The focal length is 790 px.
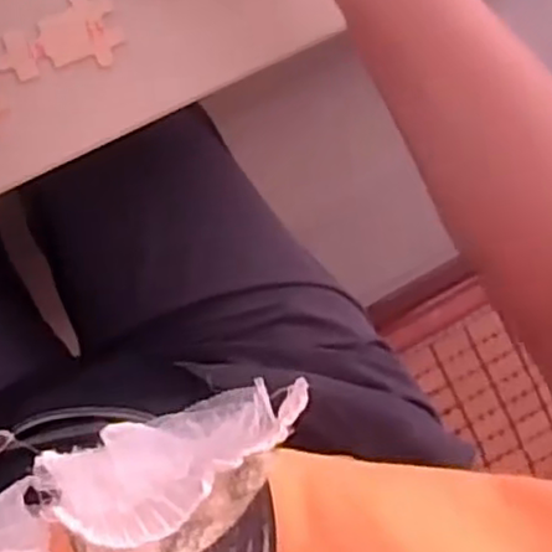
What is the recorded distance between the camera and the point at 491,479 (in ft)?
0.855

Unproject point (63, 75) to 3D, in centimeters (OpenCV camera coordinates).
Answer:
(-9.9, -9.4, 35.3)

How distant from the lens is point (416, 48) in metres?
0.312

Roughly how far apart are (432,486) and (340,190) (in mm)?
494

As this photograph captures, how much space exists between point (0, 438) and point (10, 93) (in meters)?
0.154

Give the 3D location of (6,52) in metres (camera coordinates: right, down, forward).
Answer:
(-0.125, -0.104, 0.345)

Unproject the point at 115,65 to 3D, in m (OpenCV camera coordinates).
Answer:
(-0.076, -0.100, 0.359)

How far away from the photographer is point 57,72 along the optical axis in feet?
1.155

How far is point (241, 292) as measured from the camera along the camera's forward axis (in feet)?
1.470

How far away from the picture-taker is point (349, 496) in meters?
0.247

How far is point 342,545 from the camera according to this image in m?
0.233

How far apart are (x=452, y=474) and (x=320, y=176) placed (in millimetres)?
490

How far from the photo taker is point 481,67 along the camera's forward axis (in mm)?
311

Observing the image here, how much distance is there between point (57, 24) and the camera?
352 mm

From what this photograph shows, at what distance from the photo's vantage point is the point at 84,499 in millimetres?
249
